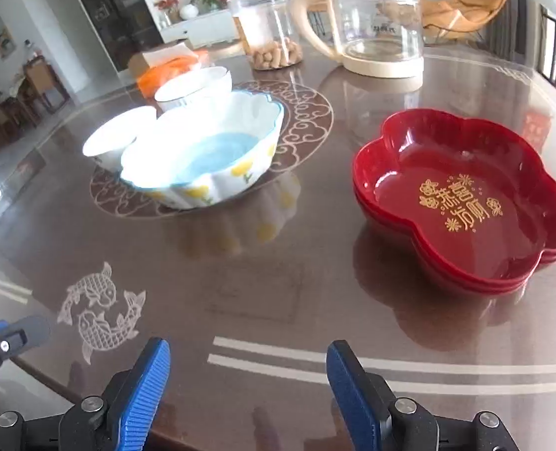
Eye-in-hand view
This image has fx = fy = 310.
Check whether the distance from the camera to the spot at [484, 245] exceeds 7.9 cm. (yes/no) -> Yes.
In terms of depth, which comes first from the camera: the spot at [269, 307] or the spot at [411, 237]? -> The spot at [411, 237].
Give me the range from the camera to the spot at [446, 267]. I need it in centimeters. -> 14.6 cm.
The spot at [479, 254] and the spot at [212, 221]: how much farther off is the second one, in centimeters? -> 9.5 cm.
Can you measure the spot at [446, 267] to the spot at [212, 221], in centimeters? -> 19.9 cm.
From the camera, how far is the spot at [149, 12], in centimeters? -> 241.8 cm.
